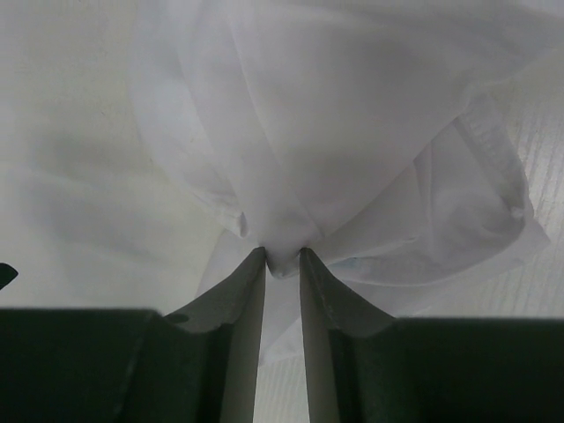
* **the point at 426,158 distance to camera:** 0.165 meters
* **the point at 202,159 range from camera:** 0.217 meters
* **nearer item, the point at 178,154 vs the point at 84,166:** the point at 178,154
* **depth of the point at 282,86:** 0.174 meters
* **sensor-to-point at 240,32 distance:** 0.180 meters
